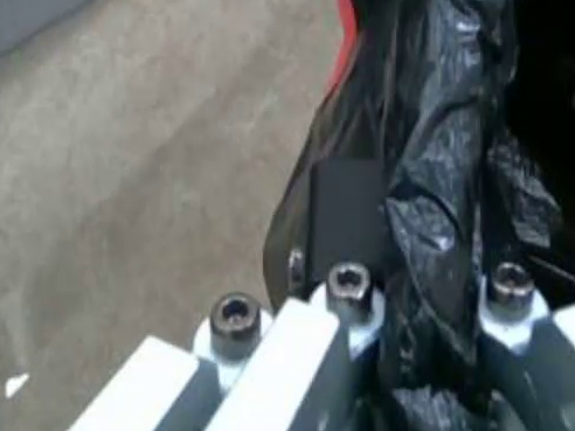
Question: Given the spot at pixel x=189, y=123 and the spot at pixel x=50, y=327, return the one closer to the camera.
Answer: The spot at pixel x=50, y=327, I think.

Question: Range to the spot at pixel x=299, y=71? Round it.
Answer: I'd say 24 inches.

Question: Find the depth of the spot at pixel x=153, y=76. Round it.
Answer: I'd say 22 inches.

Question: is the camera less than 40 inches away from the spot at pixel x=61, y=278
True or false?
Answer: true

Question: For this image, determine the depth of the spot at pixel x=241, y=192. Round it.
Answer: It's roughly 21 inches from the lens.

